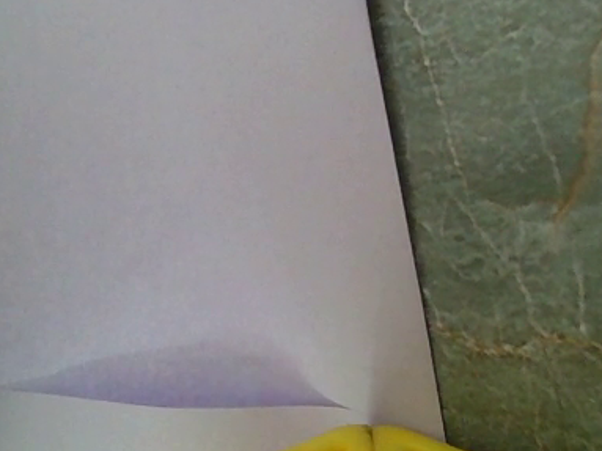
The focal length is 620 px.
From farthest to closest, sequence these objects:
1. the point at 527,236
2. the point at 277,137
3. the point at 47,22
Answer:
the point at 47,22 > the point at 277,137 > the point at 527,236

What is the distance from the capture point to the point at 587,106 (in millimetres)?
59

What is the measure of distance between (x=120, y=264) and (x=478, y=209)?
0.074 m

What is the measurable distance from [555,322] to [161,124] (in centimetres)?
6.9

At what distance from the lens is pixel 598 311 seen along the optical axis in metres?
0.063

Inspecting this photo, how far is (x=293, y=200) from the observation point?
0.089m

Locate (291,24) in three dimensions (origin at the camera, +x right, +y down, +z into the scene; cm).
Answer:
(-0.1, -2.7, 8.2)

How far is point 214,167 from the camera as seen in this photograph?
0.320 ft

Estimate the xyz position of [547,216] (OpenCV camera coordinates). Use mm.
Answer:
(27, -1, 65)

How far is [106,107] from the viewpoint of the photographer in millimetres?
113

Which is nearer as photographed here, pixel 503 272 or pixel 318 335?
pixel 503 272

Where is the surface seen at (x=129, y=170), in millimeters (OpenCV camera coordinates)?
(-30, -10, 112)

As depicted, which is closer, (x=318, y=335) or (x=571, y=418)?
(x=571, y=418)

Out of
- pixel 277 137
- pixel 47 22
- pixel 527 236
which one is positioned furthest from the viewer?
pixel 47 22

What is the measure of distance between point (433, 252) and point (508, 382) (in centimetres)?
1.9

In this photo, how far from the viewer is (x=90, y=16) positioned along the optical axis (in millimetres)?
110

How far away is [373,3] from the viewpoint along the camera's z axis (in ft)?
0.250

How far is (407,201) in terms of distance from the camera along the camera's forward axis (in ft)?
0.258

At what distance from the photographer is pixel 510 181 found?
6.7 cm

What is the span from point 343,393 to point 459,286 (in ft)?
0.089

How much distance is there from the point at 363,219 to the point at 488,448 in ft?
0.112

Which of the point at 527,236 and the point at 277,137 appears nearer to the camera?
the point at 527,236
